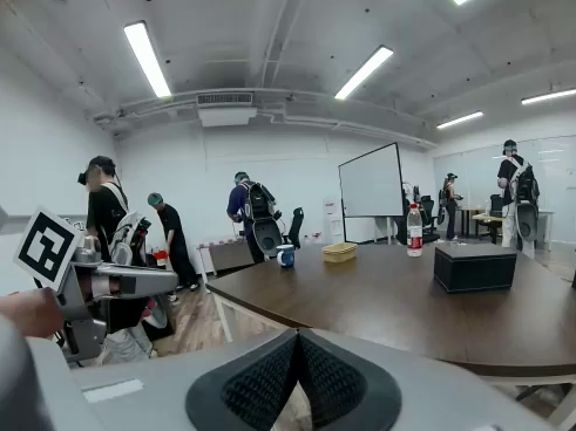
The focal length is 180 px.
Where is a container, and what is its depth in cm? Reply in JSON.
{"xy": [337, 253], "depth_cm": 77.5}
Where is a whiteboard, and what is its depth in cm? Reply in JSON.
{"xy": [371, 178], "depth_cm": 243.1}
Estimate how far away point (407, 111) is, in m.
4.210
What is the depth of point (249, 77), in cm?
249.9
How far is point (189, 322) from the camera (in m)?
1.694
